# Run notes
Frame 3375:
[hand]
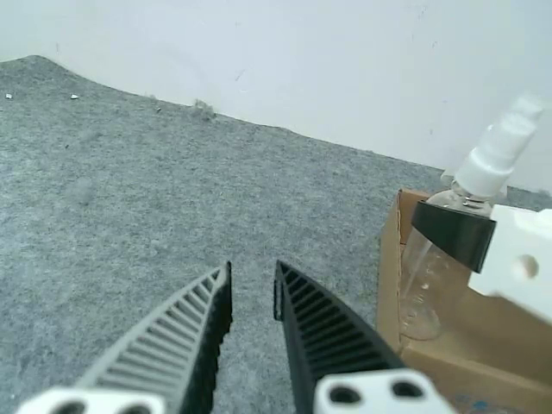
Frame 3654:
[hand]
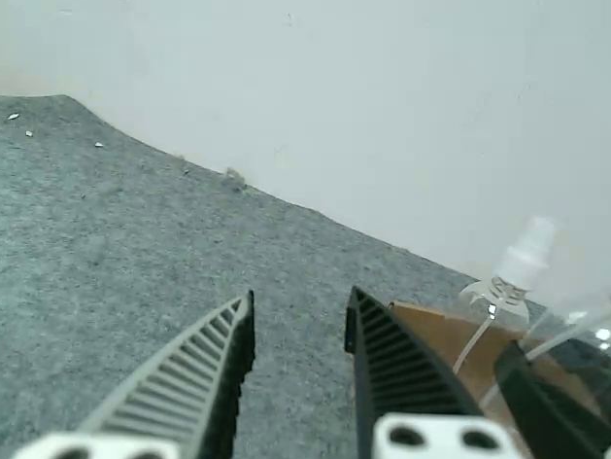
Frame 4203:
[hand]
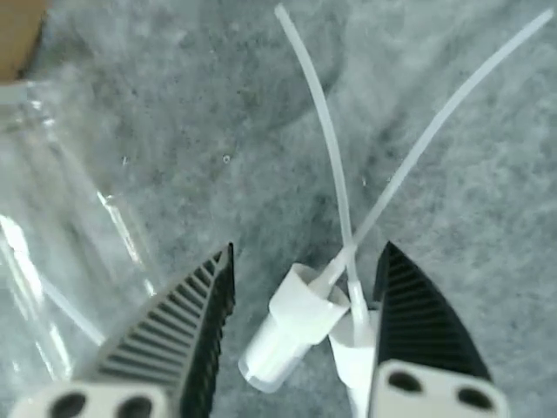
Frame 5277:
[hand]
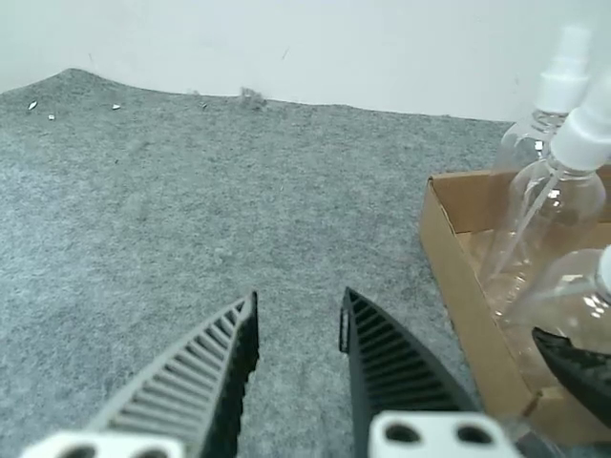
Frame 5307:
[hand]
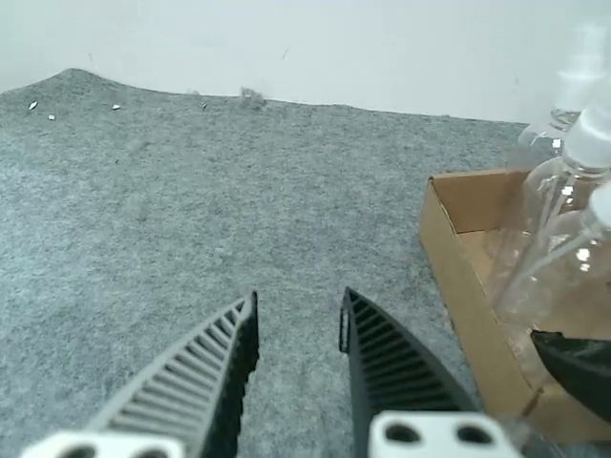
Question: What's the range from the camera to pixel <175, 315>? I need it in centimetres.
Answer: Close to 26.4 cm.

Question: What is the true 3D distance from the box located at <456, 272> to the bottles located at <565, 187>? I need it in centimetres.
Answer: I'd say 7.5 cm.

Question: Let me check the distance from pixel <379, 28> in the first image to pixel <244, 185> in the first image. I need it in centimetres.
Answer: That's roughly 20.7 cm.

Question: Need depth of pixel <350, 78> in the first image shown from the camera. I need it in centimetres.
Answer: Around 42.3 cm.

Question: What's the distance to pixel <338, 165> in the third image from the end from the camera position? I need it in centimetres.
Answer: Close to 15.0 cm.

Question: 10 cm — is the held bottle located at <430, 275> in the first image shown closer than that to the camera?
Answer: no

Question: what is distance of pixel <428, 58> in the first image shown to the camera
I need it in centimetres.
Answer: Maybe 39.5 cm.

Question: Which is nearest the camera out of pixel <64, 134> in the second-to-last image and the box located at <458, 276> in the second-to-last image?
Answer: The box located at <458, 276> in the second-to-last image is the nearer one.

